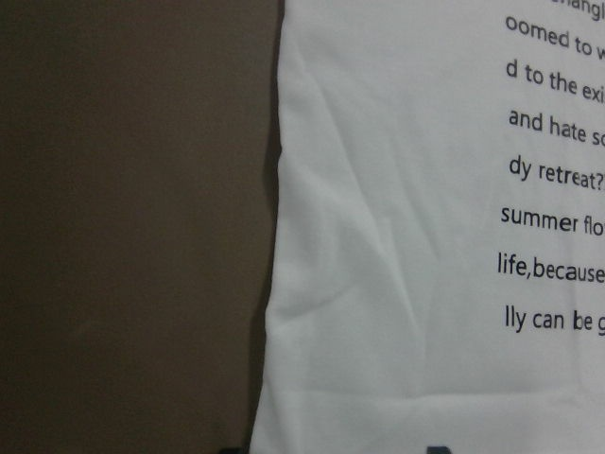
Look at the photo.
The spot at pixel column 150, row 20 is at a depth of 14.9 centimeters.
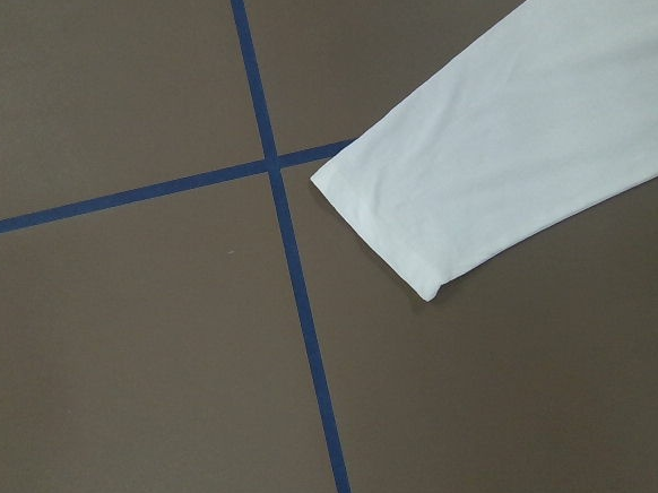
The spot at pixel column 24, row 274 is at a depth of 41.0 centimeters.
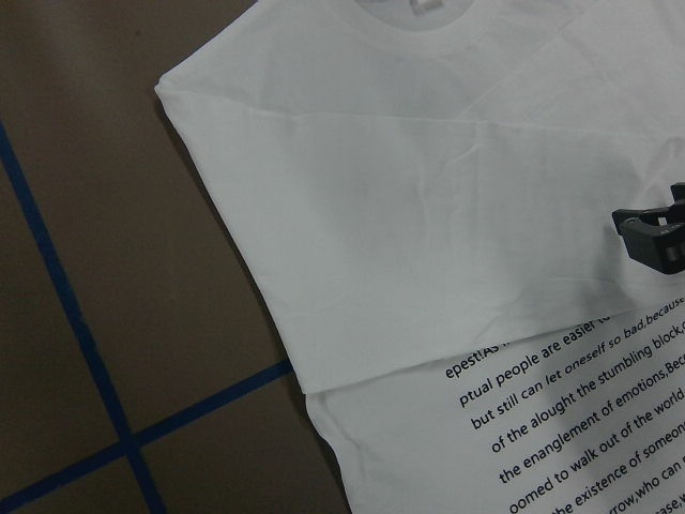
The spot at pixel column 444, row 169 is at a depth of 41.1 centimeters.
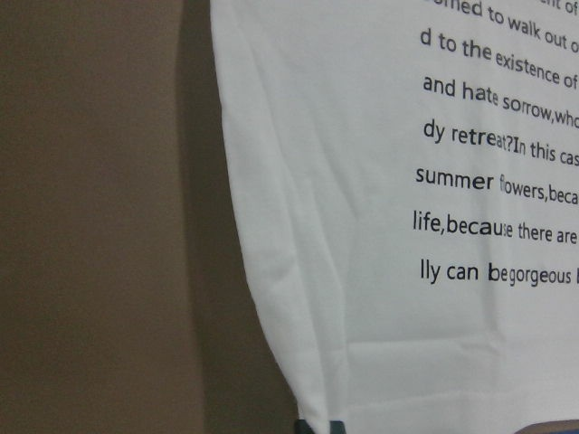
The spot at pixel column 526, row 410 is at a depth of 22.0 centimeters.
